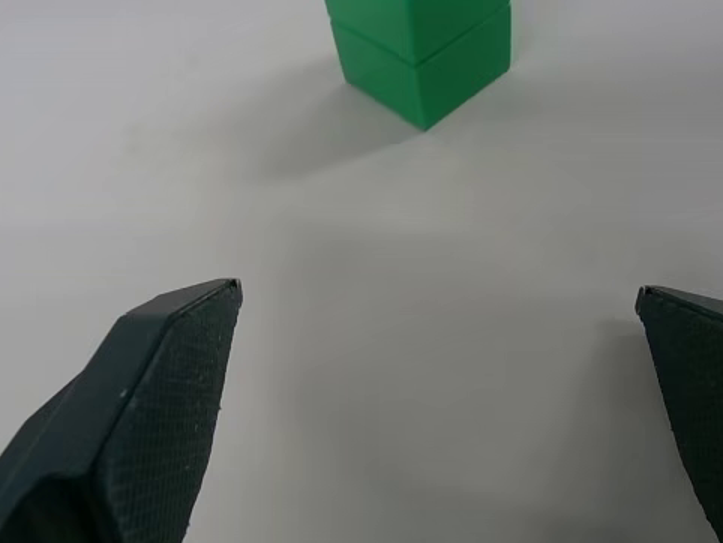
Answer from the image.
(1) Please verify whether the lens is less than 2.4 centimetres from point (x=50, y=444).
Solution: nope
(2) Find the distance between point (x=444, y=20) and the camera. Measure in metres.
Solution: 0.130 metres
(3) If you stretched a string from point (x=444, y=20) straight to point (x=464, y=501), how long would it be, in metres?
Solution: 0.099 metres
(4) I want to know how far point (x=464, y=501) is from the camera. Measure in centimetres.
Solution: 9.4 centimetres
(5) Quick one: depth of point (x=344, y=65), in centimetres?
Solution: 15.9 centimetres
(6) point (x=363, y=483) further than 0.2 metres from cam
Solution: nope
